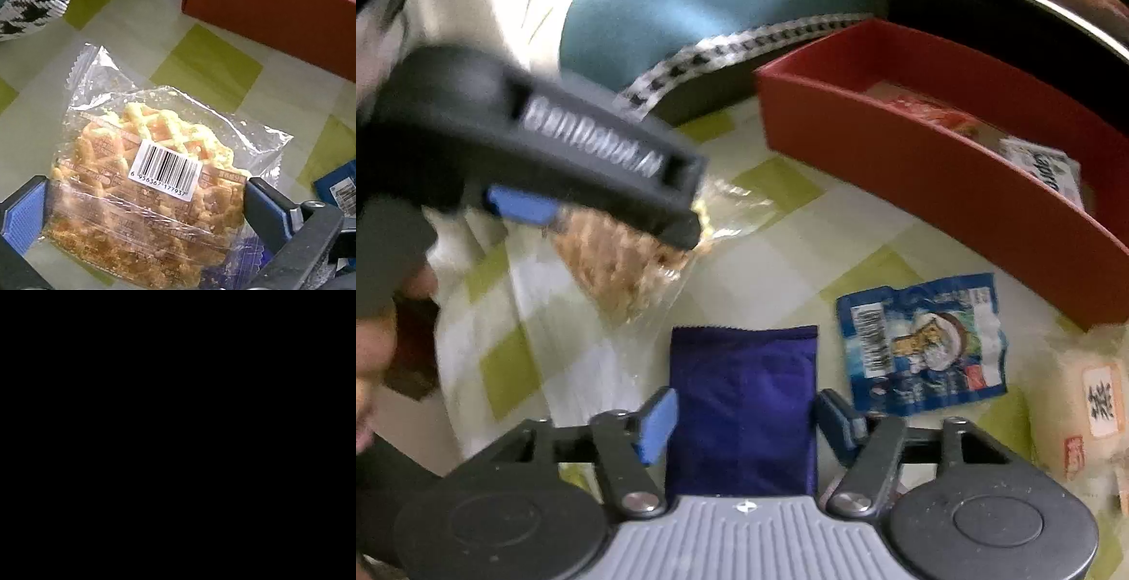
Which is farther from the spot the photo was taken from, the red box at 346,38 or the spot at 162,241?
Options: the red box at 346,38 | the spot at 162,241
the red box at 346,38

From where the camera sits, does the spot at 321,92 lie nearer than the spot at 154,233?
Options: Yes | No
No

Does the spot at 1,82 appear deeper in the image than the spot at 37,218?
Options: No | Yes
Yes

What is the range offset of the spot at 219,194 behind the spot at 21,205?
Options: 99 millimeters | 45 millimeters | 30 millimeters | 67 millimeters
30 millimeters

